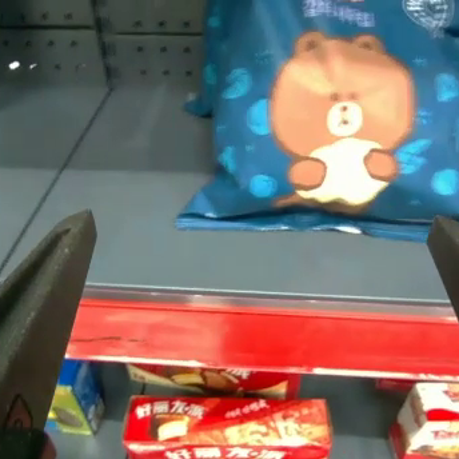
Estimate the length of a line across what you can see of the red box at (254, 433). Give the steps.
Actual size ≈ 24.3 cm
Endpoints: (124, 432), (331, 435)
Apparent size = √((331 - 124)² + (435 - 432)²) = 207 px
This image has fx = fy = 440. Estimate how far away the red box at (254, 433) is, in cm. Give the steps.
Distance = focal length × actual size / apparent size = 440 × 24.3 / 207 = 51.7 cm
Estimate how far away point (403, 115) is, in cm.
25.7
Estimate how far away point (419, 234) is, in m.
0.296
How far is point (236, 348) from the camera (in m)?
0.271
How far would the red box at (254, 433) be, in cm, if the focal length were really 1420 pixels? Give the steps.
Distance = focal length × actual size / apparent size = 1420 × 24.3 / 207 = 166.7 cm
